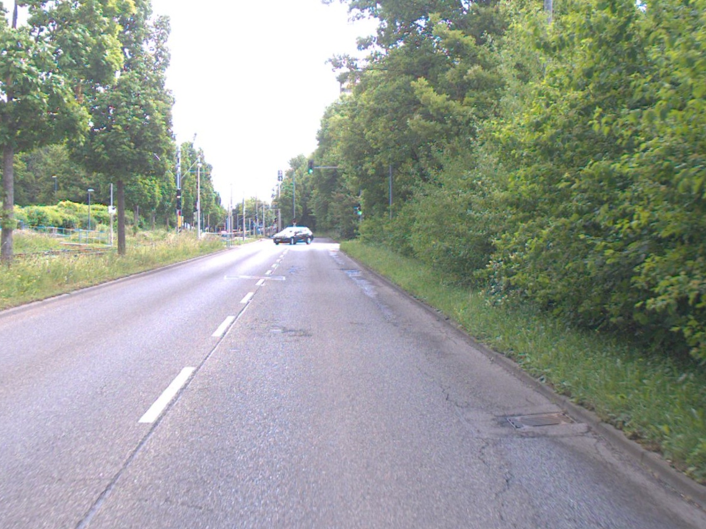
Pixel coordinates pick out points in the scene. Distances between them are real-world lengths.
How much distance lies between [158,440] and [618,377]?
363 cm

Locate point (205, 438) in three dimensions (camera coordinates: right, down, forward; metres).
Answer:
(-1.08, 1.21, 7.36)

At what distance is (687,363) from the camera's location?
905 cm

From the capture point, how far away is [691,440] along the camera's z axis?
20.6 ft

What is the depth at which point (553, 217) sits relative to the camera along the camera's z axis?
11544 mm

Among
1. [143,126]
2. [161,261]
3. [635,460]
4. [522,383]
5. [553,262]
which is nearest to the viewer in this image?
[635,460]

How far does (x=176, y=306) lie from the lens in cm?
1922

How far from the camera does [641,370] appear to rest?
8036mm

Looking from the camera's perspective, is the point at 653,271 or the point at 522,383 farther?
the point at 522,383

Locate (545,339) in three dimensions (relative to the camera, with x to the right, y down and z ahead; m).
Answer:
(2.04, 0.75, 10.69)

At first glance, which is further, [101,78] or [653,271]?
[101,78]

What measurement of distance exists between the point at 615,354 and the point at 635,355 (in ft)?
1.38

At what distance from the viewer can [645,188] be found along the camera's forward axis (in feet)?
26.1

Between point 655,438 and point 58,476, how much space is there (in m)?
3.88

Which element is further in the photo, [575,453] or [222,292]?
[222,292]

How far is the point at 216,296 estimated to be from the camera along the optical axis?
2211 cm

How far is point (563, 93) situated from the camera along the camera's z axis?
1287 cm

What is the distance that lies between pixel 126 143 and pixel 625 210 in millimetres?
25439

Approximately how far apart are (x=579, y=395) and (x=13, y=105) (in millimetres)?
14947

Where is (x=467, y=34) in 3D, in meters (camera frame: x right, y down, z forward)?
(3.15, -6.03, 27.31)

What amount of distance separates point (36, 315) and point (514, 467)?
38.7 feet

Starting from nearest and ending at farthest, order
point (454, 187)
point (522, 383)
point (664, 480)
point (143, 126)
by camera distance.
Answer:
point (664, 480) < point (522, 383) < point (454, 187) < point (143, 126)

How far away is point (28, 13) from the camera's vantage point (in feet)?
70.3
